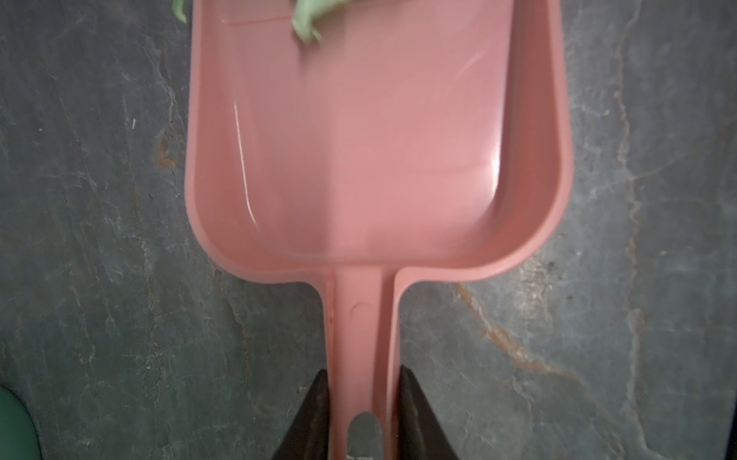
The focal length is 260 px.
Prompt: From this vantage point, how far off is the surface at (370, 377)?
(A) 85 mm
(B) 341 mm
(C) 170 mm
Response: (A)

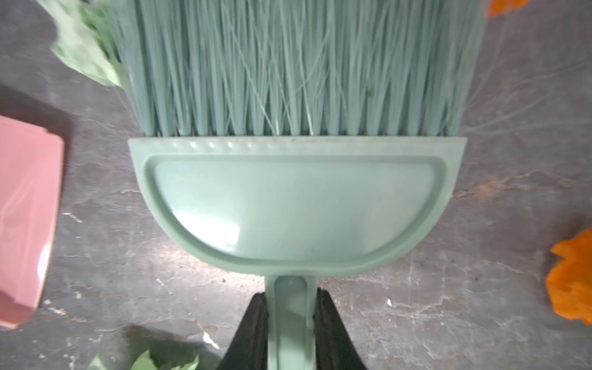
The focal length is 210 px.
Prompt: From this vantage point, how far off is the surface at (409, 141)?
(A) 71 mm
(B) 255 mm
(C) 134 mm
(D) 37 mm
Response: (A)

